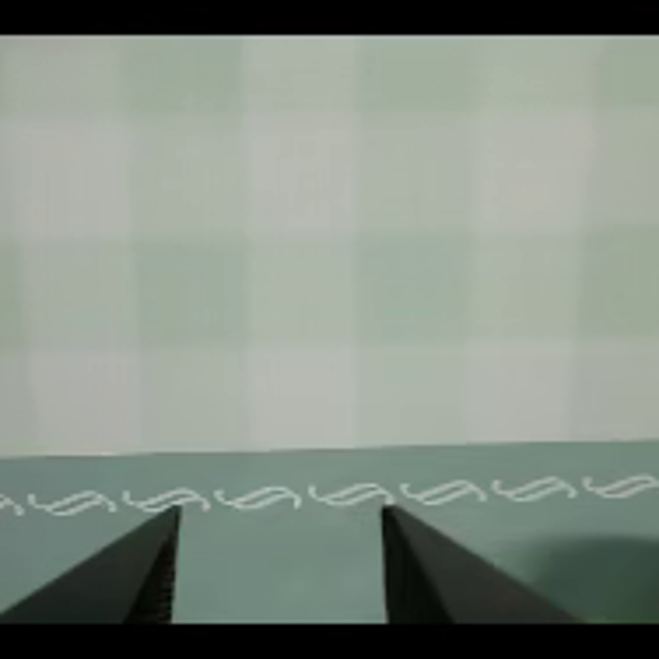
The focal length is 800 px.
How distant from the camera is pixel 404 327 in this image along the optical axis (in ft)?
1.02

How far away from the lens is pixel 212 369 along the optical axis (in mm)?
307

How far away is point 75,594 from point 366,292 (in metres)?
0.19

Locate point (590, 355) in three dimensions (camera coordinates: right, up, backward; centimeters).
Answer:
(10.0, -1.0, -31.8)

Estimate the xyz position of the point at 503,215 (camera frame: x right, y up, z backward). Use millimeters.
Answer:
(64, 42, -308)

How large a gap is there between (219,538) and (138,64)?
0.18 m

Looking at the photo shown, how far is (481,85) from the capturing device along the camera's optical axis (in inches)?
11.74

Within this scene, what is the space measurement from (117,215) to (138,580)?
175 mm

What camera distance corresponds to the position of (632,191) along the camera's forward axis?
1.019 ft

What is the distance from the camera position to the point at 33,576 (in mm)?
315

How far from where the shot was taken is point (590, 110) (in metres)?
0.30

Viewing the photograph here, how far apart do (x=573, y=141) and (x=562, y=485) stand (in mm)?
133

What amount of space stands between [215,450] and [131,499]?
0.129ft

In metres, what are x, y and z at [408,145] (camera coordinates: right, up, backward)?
(0.029, 0.067, -0.301)

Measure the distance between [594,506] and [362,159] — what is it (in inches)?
6.56

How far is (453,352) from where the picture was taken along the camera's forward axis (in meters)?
0.32

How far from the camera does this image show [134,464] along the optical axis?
12.23 inches

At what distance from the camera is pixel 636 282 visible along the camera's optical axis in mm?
315
